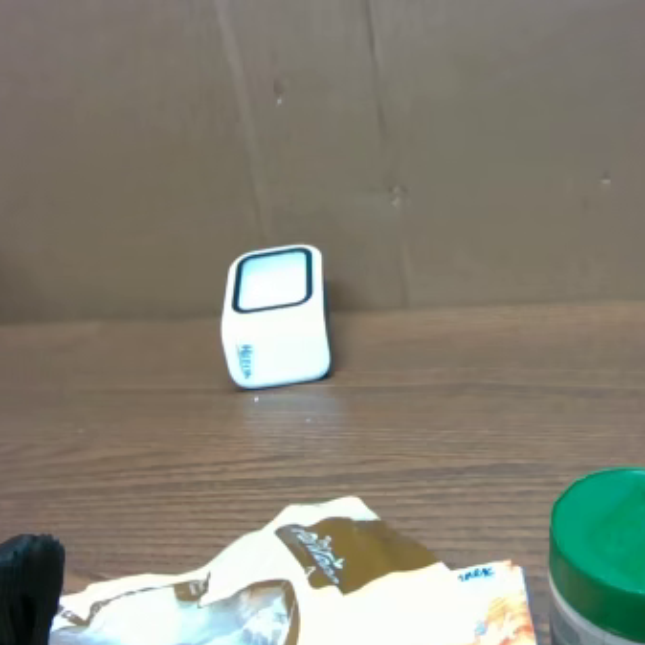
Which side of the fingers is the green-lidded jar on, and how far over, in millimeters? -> 97mm right
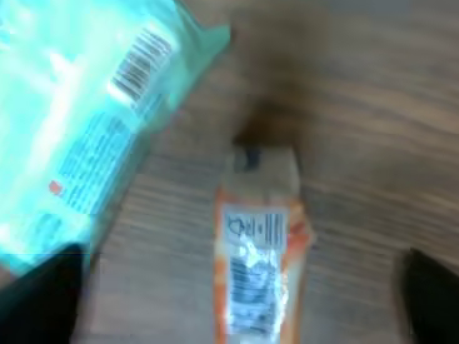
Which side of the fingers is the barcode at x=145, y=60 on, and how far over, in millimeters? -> 36mm left
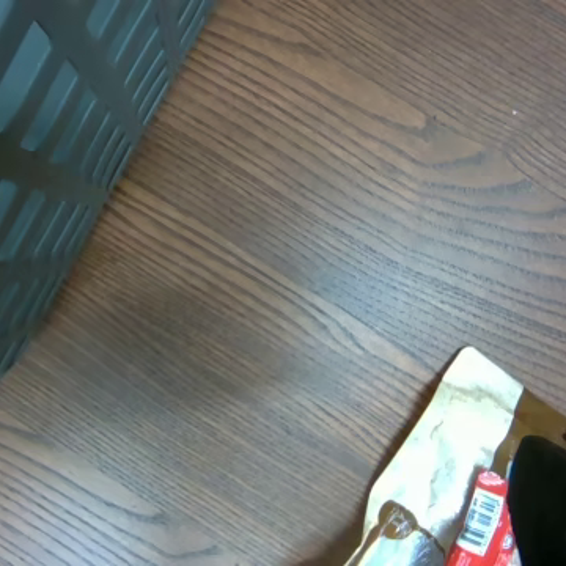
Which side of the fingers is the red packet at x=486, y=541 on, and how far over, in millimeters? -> 140mm right
